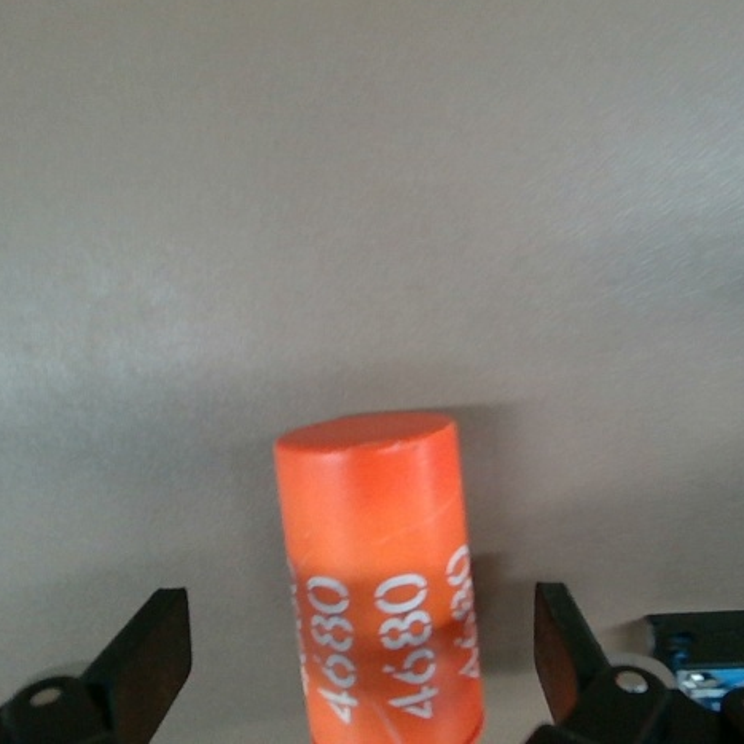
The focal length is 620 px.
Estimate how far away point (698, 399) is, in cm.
16.9
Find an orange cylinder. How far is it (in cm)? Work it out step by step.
Location: (368, 481)
Opposite edges: (293, 591), (471, 573)
Apparent size = √((471 - 293)² + (591 - 573)²) = 179 px
True size ≈ 4.4 cm
Distance from the camera = focal length × true size / apparent size = 620 × 4.4 / 179 = 15.2 cm
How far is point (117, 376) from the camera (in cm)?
18.1
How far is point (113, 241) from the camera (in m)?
0.178
